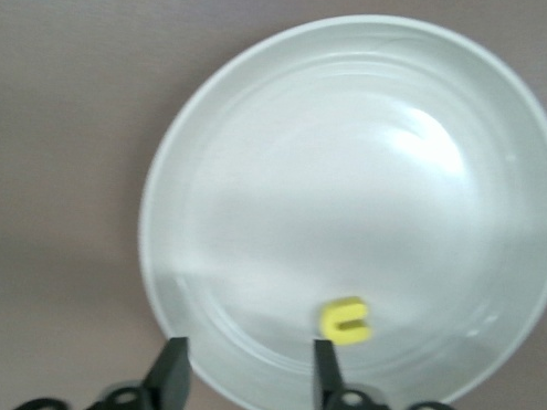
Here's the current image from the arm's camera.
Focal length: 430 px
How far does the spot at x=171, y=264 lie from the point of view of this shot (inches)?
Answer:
8 inches
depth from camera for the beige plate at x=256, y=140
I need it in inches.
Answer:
8 inches
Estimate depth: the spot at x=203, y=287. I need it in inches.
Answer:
8 inches
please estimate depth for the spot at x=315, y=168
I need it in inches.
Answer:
8 inches
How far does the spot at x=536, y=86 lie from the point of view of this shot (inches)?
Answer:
8 inches
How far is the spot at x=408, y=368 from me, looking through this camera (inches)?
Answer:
9 inches
